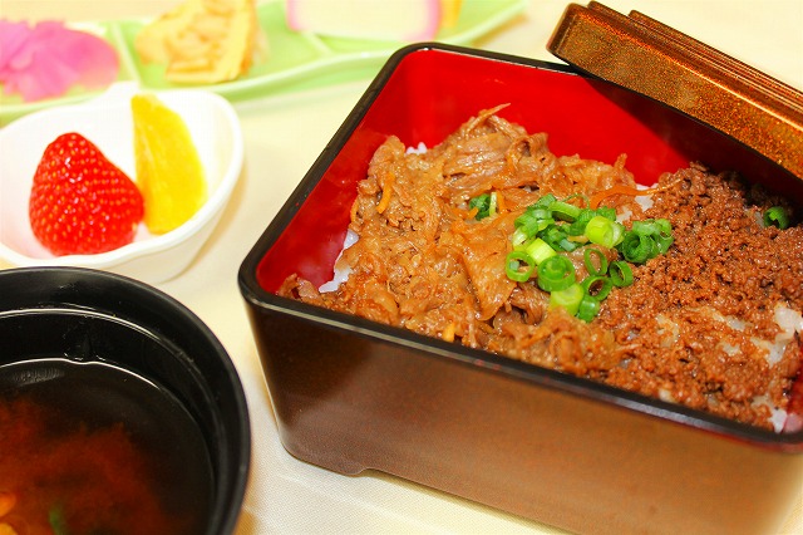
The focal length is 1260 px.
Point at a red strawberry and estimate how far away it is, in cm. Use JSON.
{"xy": [82, 200], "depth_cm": 41.1}
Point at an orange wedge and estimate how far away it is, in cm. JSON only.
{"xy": [166, 165], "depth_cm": 42.7}
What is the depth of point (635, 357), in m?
0.347
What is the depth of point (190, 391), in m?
0.334
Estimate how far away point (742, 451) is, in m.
0.308
